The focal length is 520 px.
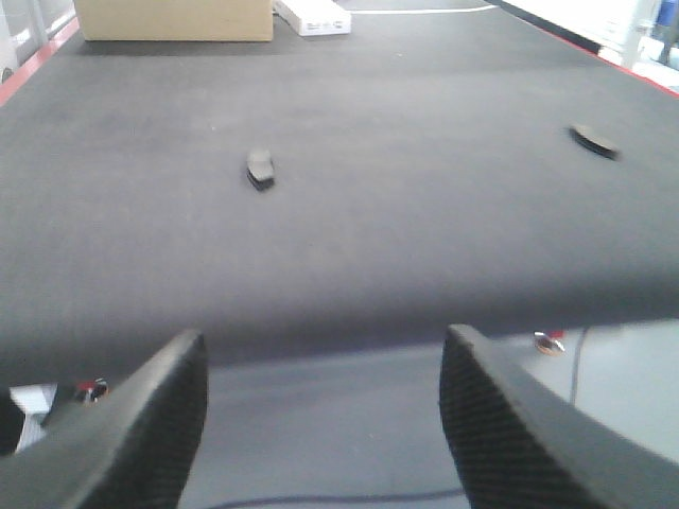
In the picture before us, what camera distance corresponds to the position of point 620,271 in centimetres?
57.3

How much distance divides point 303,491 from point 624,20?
1314 millimetres

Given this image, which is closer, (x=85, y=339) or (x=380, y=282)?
(x=85, y=339)

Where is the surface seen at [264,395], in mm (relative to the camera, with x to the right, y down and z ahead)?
(-177, 471, 1514)

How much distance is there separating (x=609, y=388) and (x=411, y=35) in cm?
113.4

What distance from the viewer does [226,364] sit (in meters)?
0.510

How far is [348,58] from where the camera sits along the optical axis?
1188 mm

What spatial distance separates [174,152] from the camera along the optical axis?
767 mm

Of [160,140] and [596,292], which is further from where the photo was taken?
[160,140]

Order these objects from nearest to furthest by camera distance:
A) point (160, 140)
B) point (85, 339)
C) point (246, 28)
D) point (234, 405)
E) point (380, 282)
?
point (85, 339), point (380, 282), point (160, 140), point (246, 28), point (234, 405)

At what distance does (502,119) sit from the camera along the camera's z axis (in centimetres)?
90.1

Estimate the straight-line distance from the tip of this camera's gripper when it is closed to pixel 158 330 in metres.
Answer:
0.413

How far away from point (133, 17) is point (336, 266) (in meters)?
0.983

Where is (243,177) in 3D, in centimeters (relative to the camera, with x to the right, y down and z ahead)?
(-11.2, -7.3, 70.8)

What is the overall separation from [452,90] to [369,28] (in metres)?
0.525

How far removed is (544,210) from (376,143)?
0.885 ft

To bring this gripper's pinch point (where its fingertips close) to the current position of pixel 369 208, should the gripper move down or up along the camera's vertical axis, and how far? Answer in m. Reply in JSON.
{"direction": "up", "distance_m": 0.059}

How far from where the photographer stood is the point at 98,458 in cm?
6.8

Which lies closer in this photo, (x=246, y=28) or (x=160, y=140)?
(x=160, y=140)

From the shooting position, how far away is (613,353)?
1.611m

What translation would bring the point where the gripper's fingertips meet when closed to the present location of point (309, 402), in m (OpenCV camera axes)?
(-0.049, 0.457, 1.375)

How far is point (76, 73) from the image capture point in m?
1.062

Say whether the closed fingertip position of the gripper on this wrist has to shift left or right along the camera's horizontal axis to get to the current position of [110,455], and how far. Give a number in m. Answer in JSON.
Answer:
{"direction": "left", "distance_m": 0.028}

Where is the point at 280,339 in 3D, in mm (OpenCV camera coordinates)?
(-44, 106, 510)

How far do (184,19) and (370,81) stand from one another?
50.6cm

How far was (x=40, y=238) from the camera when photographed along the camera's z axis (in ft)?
1.925

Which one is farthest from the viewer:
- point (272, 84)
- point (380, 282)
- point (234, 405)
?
point (234, 405)
